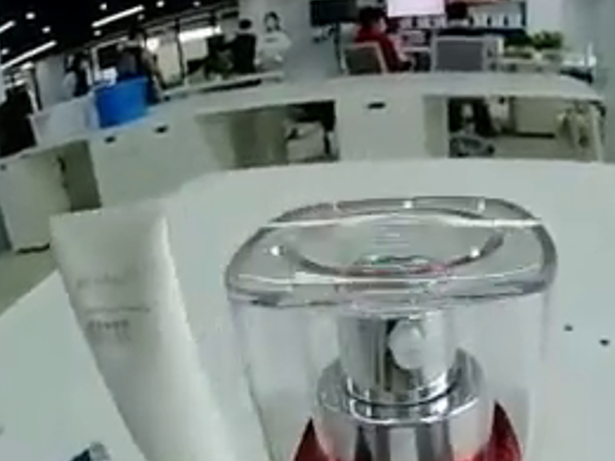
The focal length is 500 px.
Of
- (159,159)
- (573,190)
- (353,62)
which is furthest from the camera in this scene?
(353,62)

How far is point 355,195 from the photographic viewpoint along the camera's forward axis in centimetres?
75.8

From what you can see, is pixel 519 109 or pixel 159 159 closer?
pixel 159 159

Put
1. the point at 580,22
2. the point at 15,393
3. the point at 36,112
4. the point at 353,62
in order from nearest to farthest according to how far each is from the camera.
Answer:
1. the point at 15,393
2. the point at 36,112
3. the point at 353,62
4. the point at 580,22

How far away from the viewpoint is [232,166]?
2.983m

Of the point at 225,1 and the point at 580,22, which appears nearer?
the point at 580,22

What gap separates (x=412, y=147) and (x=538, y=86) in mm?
730

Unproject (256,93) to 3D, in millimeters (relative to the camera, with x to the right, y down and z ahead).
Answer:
(-342, -868, 3089)

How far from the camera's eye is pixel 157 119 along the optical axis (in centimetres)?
280.6

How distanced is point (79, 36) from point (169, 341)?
6.607 metres

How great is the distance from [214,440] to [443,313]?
17.2cm

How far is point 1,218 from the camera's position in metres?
3.627

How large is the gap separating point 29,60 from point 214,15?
2.353 metres

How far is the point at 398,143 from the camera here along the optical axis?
2.218 meters

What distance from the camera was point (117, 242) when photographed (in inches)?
6.81

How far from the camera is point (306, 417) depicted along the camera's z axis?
72mm

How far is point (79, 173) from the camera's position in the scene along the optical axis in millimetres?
3650

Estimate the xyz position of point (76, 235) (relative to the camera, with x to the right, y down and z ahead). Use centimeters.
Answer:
(-8.8, -0.2, 17.7)

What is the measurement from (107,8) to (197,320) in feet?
21.827

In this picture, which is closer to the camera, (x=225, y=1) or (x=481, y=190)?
(x=481, y=190)

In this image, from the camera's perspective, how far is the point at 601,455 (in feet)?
0.755

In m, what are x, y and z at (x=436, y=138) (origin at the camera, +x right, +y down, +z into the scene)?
(0.647, -0.491, 2.513)

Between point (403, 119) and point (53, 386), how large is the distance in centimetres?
198.7
